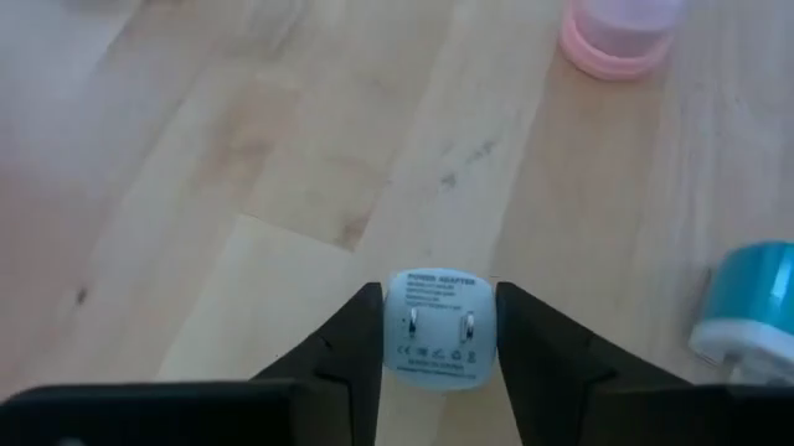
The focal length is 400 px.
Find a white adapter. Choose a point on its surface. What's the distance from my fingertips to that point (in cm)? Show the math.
Where the fingertips would meet: at (437, 297), depth ≈ 11.0 cm
White adapter: at (439, 309), depth ≈ 10.1 cm
Ahead = object depth − fingertip depth = 10.1 − 11.0 = -0.9 cm
Right of the fingertips ≈ 0.0 cm
Down from the fingertips ≈ 0.1 cm
Distance = √(ahead² + right² + down²) = √((-0.9)² + 0.0² + 0.1²) = 0.9 cm
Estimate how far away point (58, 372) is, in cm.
13.3
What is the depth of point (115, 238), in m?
0.148
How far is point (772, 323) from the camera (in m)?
0.105
